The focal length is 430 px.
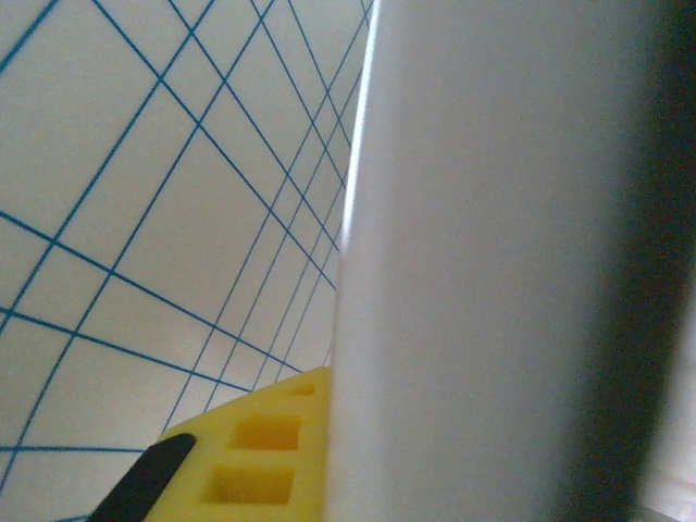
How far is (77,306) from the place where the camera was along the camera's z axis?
81mm

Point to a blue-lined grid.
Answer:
(163, 196)

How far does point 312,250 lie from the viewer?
0.525 ft

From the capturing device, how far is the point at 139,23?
0.079m
